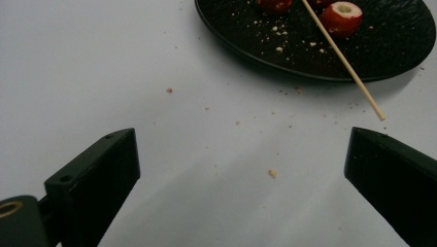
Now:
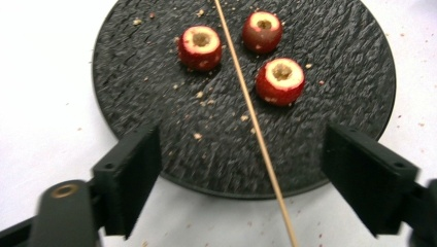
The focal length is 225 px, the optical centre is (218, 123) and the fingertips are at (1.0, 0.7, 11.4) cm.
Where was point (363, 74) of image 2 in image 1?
[405, 21]
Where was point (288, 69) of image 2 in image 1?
[348, 8]
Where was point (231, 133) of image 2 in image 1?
[304, 52]
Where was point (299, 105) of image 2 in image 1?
[355, 40]
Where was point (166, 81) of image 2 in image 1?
[248, 17]
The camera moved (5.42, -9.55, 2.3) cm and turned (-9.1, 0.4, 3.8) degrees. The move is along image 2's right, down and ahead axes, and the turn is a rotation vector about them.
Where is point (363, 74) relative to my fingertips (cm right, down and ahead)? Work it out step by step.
Same point in image 1: (405, 21)
Lens distortion: small
With the camera's turn undone = (405, 21) rotated by (9.1, -0.4, -3.8) degrees = (411, -39)
Disparity in y = -39 - 74 = -113 px
Pixels from centre = -39 - 123 = -162 px
Depth = (focal length * move down - pixels from centre * move ahead) / disparity = (225 * (-9.55) - (-162) * 2.3) / (-113) = (-2148.75 - (-372.6)) / (-113) = -1776.15 / (-113) = 15.7 cm
Right of the camera = (x - centre x) * depth / focal length = (363 - 218) * 15.7 / 225 = 10.1 cm
Down from the camera = (y - centre y) * depth / focal length = (74 - 123) * 15.7 / 225 = -3.4 cm
From the fingertips = (right, down, depth) - fingertips = (10.1, -3.4, 15.7) - (1.0, 0.7, 11.4) = (9.1, -4.1, 4.3) cm
Between the fingers? no
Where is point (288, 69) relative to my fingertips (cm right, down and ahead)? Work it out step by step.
Same point in image 1: (348, 8)
Lens distortion: small
With the camera's turn undone = (348, 8) rotated by (9.1, -0.4, -3.8) degrees = (350, -51)
Disparity in y = -51 - 69 = -120 px
Pixels from centre = -51 - 123 = -174 px
Depth = (focal length * move down - pixels from centre * move ahead) / disparity = (225 * (-9.55) - (-174) * 2.3) / (-120) = (-2148.75 - (-400.2)) / (-120) = -1748.55 / (-120) = 14.6 cm
Right of the camera = (x - centre x) * depth / focal length = (288 - 218) * 14.6 / 225 = 4.5 cm
Down from the camera = (y - centre y) * depth / focal length = (69 - 123) * 14.6 / 225 = -3.5 cm
From the fingertips = (right, down, depth) - fingertips = (4.5, -3.5, 14.6) - (1.0, 0.7, 11.4) = (3.5, -4.2, 3.2) cm
Between the fingers? no
